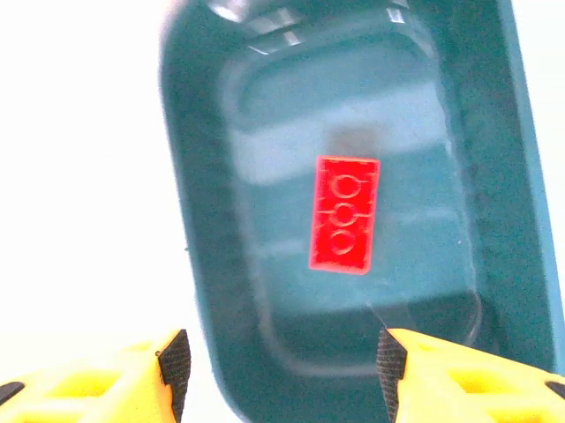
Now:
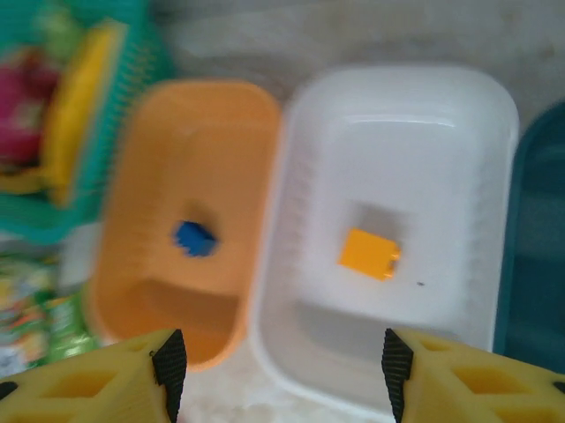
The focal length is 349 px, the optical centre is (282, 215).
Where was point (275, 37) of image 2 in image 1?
out of view
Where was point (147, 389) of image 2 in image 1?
on the gripper
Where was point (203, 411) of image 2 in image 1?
out of view
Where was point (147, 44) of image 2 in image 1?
out of view
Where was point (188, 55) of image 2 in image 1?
out of view
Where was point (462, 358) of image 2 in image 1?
on the gripper
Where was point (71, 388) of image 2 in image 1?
on the gripper
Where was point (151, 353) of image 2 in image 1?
on the gripper
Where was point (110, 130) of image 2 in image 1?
out of view
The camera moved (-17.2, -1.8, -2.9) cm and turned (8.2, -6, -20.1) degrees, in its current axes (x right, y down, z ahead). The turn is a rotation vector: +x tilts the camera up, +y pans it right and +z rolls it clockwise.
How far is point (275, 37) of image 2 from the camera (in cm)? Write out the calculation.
Same point in image 1: out of view, so can't triangulate
Depth ≈ 37.3 cm
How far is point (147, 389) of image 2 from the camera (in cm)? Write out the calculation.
Same point in image 1: it moves with the camera, so can't triangulate
Depth ≈ 7.0 cm
